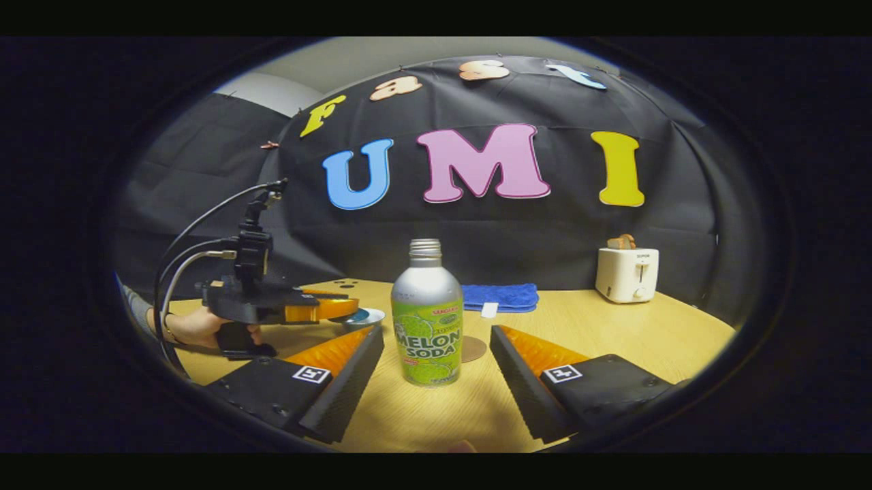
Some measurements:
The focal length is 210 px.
Can I get the width of the bottle?
6.3 cm
The bottle or the coaster at (473, 349), farther from camera?
the coaster
